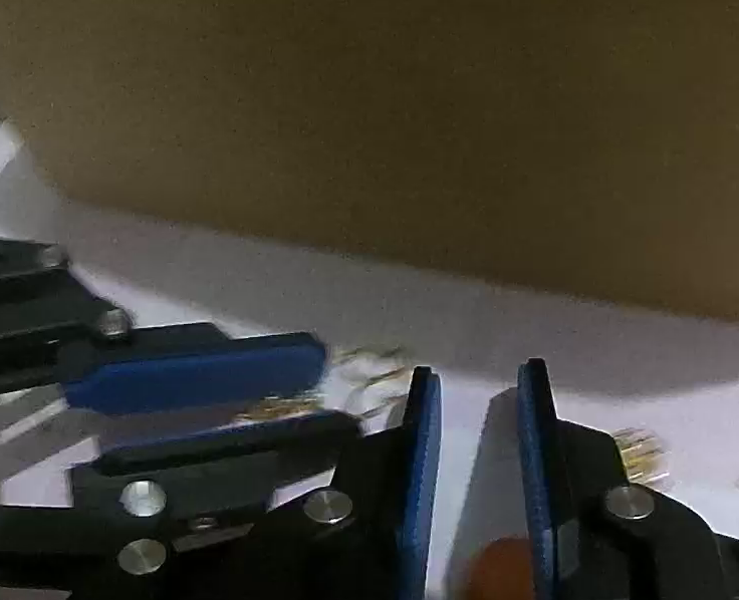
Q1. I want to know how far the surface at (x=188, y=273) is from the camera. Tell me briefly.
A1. The camera depth at the surface at (x=188, y=273) is 8.2 in.

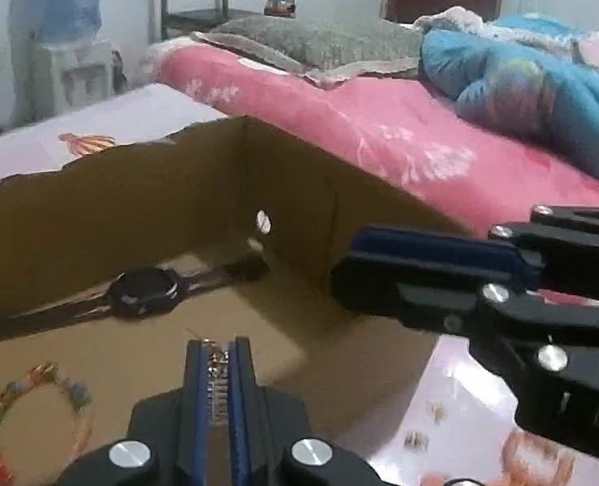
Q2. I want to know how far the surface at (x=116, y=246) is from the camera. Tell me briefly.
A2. The camera depth at the surface at (x=116, y=246) is 14.3 in.

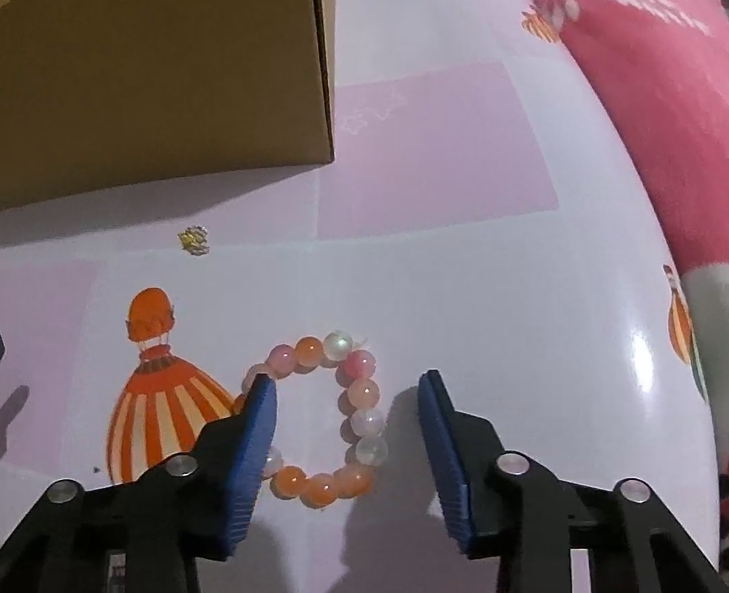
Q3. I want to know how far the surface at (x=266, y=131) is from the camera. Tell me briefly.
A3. The camera depth at the surface at (x=266, y=131) is 5.9 in.

